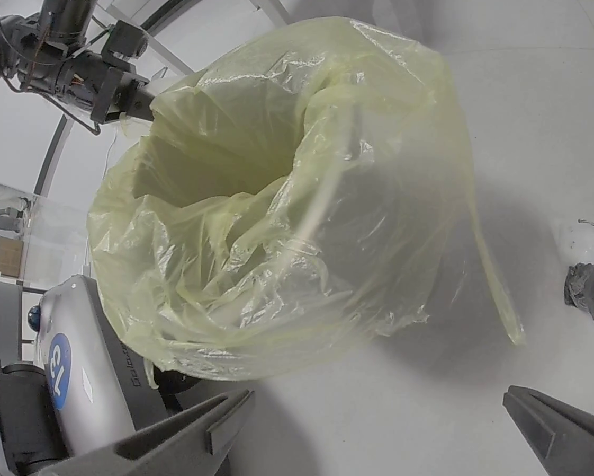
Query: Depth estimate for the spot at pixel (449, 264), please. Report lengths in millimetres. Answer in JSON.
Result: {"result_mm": 290}
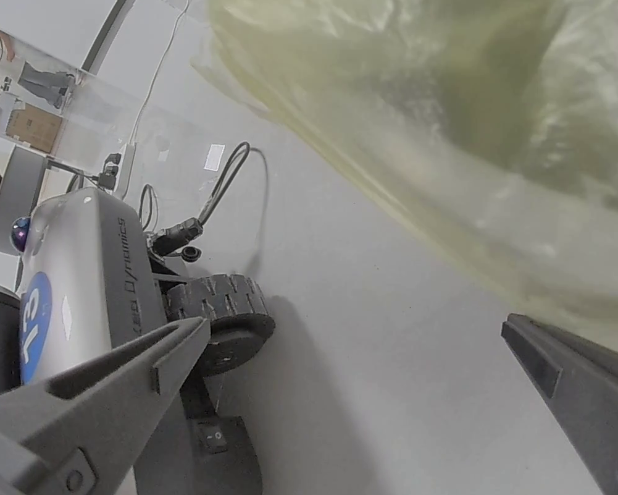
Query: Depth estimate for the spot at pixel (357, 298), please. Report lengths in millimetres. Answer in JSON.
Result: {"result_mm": 331}
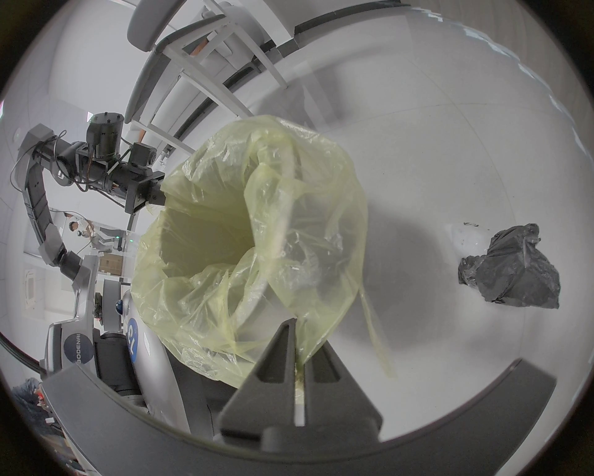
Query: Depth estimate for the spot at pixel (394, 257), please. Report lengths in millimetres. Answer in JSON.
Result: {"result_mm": 247}
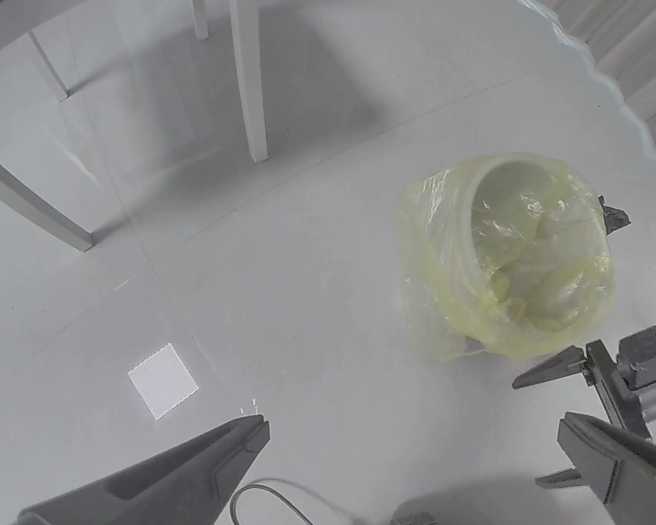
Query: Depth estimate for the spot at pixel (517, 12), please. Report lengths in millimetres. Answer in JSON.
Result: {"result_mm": 832}
